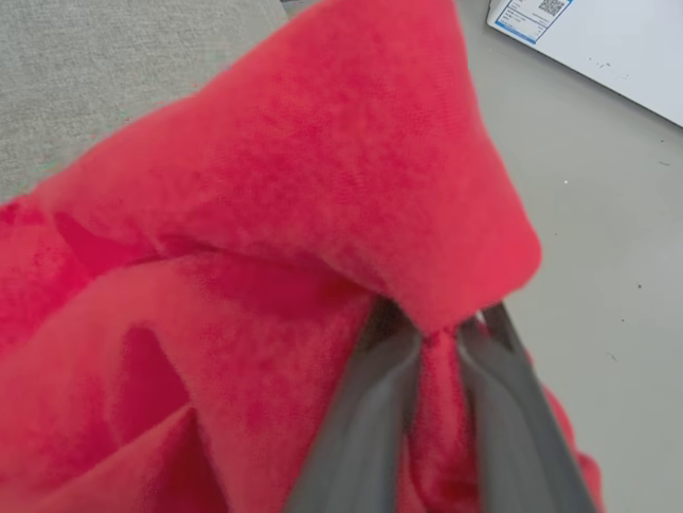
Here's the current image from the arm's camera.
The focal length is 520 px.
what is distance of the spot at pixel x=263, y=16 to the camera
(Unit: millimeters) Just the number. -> 246
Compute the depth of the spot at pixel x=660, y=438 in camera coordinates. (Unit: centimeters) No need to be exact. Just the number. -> 51
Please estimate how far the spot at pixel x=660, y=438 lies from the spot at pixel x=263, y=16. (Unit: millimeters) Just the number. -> 557
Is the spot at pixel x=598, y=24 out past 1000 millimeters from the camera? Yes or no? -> no
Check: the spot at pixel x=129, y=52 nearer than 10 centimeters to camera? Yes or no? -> no
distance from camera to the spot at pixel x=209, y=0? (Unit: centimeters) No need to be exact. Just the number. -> 24
